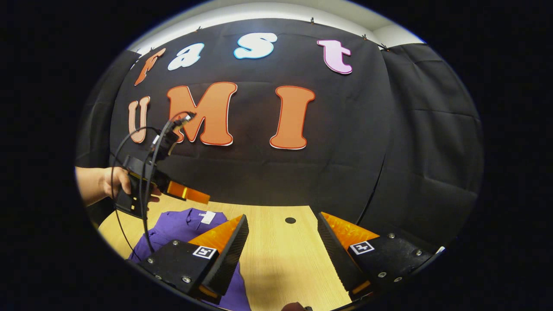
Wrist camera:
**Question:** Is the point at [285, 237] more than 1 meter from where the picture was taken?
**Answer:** no

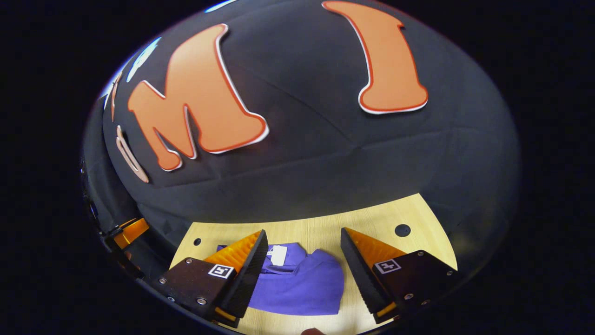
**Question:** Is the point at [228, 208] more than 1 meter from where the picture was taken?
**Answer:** no

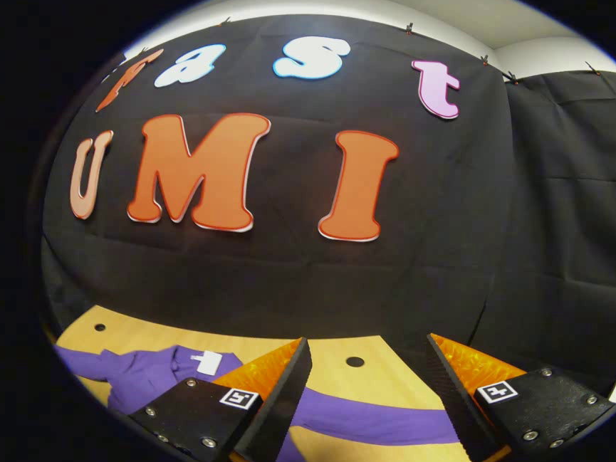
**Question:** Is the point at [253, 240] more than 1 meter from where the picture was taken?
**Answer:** no

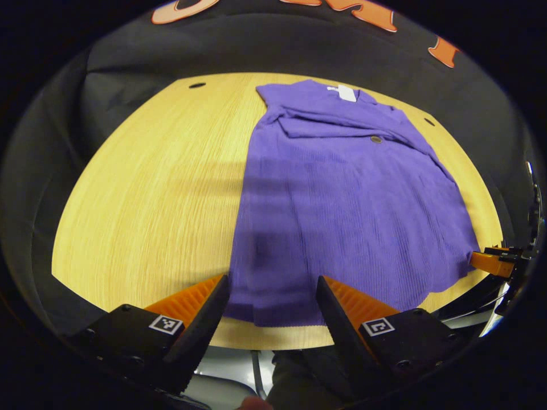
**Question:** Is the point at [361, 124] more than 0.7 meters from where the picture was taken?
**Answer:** no

